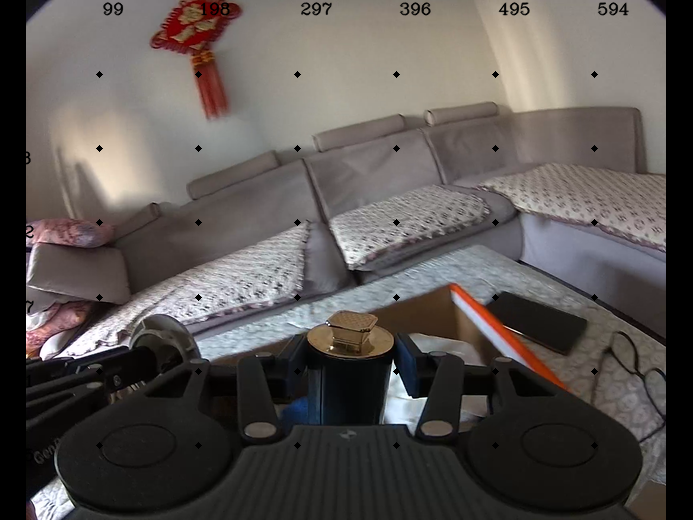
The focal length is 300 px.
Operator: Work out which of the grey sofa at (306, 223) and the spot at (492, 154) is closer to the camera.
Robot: grey sofa at (306, 223)
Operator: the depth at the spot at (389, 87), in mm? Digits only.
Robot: 1162
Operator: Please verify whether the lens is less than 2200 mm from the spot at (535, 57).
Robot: yes
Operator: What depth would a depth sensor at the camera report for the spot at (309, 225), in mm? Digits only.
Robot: 1063
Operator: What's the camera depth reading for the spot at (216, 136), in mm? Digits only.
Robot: 1089
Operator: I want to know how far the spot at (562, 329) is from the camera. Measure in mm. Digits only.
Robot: 222
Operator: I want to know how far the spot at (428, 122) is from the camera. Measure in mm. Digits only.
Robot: 1237
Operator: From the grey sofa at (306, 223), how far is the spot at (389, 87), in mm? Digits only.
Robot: 751
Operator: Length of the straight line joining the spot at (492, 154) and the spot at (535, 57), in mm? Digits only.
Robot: 596
